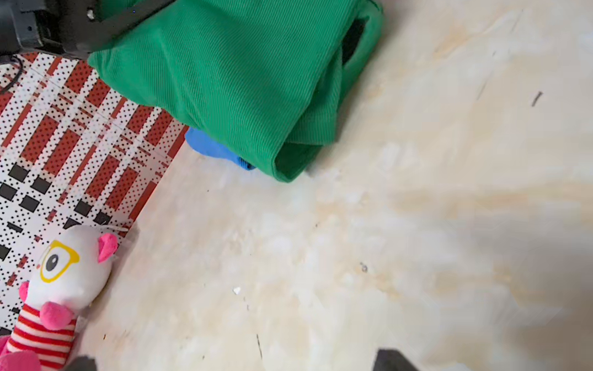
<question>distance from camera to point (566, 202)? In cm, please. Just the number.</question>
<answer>14.1</answer>
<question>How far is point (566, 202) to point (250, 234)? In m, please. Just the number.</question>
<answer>0.180</answer>
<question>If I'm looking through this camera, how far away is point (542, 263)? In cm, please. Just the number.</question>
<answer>13.7</answer>
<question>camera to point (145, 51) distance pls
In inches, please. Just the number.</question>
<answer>10.2</answer>
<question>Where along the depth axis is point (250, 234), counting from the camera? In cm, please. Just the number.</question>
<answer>27.0</answer>
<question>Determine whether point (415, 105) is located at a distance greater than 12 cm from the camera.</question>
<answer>yes</answer>
